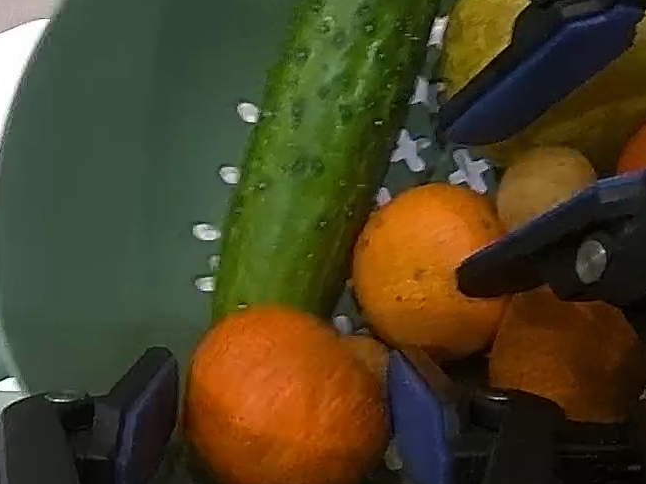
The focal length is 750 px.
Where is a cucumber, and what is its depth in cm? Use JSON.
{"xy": [335, 98], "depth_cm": 17.9}
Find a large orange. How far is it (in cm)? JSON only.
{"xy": [285, 414], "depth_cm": 13.8}
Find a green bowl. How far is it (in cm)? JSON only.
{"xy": [124, 129], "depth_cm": 20.0}
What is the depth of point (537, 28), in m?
0.131
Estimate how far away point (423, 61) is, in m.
0.192
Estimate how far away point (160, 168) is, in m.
0.210
